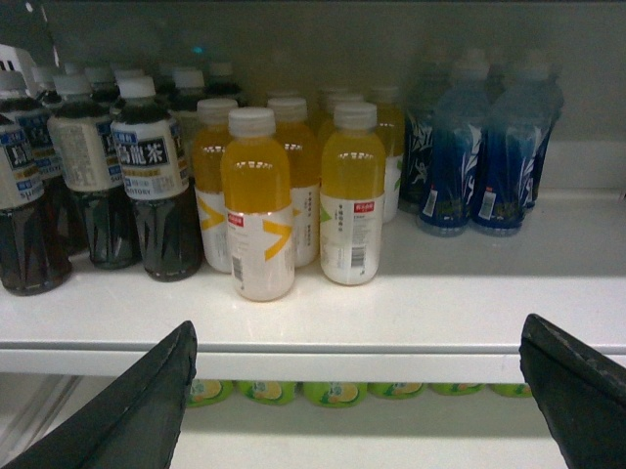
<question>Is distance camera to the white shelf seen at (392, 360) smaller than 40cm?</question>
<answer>Yes.</answer>
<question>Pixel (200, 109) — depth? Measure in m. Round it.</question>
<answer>0.37m.</answer>
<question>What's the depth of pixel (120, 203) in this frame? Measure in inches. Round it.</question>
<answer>16in.</answer>
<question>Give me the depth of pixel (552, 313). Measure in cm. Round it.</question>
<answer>39cm.</answer>
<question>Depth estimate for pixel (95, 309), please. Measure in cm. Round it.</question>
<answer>39cm.</answer>
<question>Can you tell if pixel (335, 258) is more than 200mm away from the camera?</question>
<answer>Yes.</answer>
